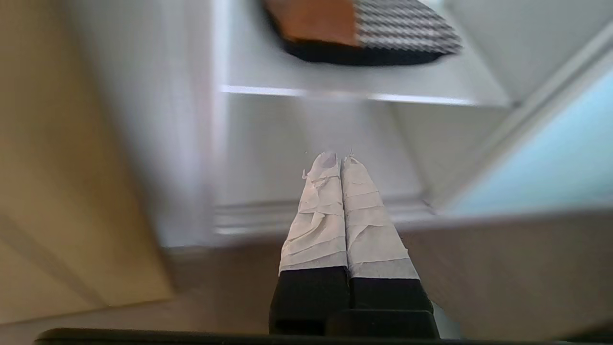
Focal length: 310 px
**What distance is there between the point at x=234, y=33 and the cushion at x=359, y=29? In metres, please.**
Approx. 0.275 m.

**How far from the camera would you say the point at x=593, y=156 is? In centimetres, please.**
Approx. 96.4 cm.

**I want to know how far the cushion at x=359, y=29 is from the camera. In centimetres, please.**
Approx. 63.8 cm.

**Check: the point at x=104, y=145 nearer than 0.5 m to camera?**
Yes.

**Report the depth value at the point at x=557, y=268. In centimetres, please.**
Approx. 122.7 cm.

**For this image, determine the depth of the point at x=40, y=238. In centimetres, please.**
Approx. 41.5 cm.

